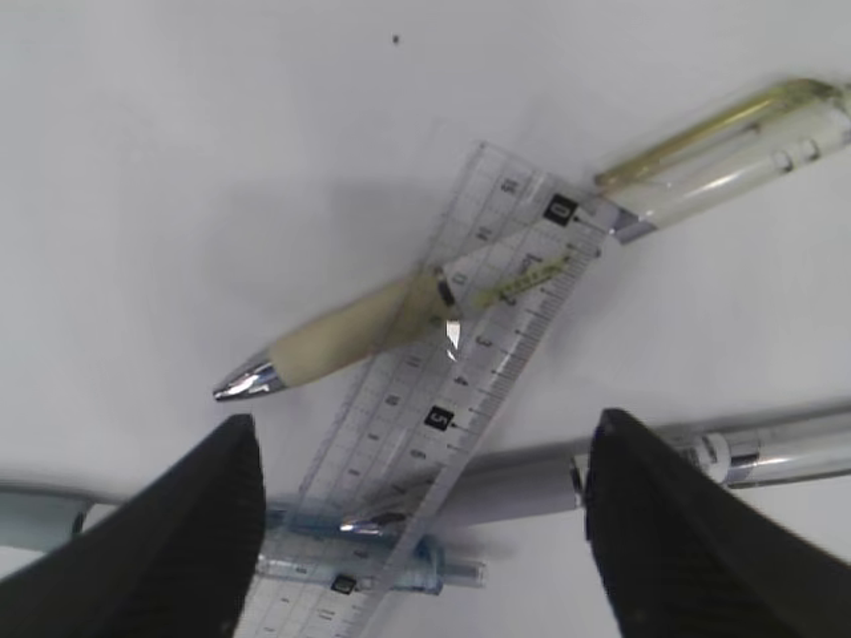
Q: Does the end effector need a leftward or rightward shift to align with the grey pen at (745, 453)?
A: Right, no doubt.
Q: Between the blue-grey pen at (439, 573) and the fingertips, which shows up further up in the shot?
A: The fingertips are further up in the shot.
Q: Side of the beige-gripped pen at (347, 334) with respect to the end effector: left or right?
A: The answer is left.
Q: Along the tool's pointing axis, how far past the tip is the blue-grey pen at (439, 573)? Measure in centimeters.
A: Looks like 1.5 centimeters.
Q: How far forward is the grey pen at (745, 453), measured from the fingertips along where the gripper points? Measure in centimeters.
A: I'd say 1.8 centimeters.
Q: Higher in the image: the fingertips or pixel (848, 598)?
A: The fingertips are higher in the image.
